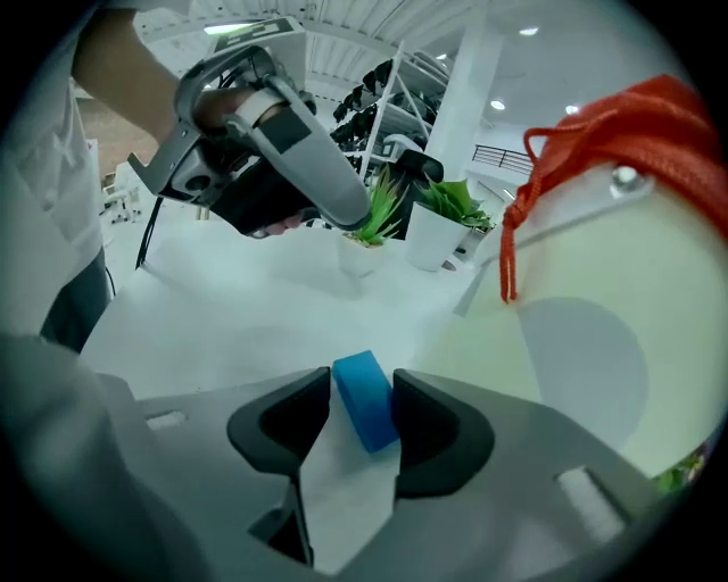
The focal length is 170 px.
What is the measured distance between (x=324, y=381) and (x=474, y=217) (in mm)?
302

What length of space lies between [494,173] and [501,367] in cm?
605.9

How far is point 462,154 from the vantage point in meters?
1.050

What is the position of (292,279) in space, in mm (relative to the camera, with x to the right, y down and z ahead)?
(-78, -8, 185)

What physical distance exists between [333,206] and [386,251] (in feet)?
0.759

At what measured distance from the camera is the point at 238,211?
0.353 feet

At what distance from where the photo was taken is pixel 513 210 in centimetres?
4.7

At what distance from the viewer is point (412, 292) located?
22.8cm

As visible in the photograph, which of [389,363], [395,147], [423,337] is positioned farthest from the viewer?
[395,147]

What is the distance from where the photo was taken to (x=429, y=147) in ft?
3.566

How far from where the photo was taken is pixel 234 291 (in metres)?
0.148

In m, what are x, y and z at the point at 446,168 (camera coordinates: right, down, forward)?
(0.653, -0.917, 1.108)

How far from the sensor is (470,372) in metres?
0.063

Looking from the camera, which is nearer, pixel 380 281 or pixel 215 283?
pixel 215 283

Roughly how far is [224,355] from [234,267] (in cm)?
11.3

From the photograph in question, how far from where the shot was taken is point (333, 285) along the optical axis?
195 millimetres

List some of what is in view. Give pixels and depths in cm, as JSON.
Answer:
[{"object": "blue block", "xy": [364, 399], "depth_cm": 9.3}]

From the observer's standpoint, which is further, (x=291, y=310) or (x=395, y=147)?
(x=395, y=147)
